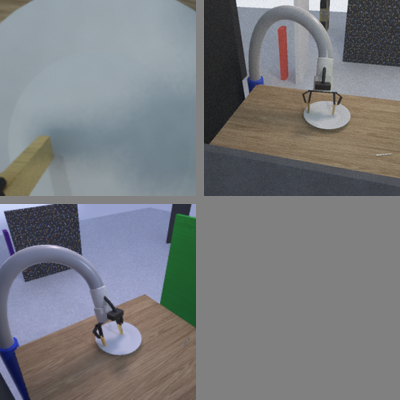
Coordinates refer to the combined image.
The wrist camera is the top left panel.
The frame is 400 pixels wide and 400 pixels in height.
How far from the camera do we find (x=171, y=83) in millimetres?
141

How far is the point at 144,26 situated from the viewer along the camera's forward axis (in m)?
0.14

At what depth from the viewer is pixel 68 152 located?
14.4 cm

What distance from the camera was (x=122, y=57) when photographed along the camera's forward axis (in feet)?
0.49

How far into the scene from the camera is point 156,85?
5.63 inches

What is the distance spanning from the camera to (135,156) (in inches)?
5.42

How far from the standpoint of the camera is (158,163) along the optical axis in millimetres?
135

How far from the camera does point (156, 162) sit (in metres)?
0.14

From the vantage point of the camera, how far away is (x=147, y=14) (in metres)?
0.14
